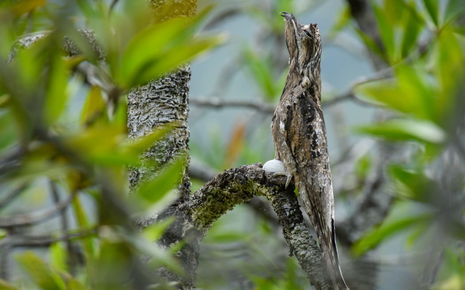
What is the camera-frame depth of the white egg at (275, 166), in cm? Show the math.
Edge pixels: (262, 166), (285, 168)
Physical span across the line of sight: about 3.0 cm
Span in the image = sqrt((285 - 262)^2 + (168 - 166)^2) = 23 px
Focal length: about 7650 px
Depth = focal length * physical span / span in the image = 7650 * 3.0 / 23 = 997.8 cm
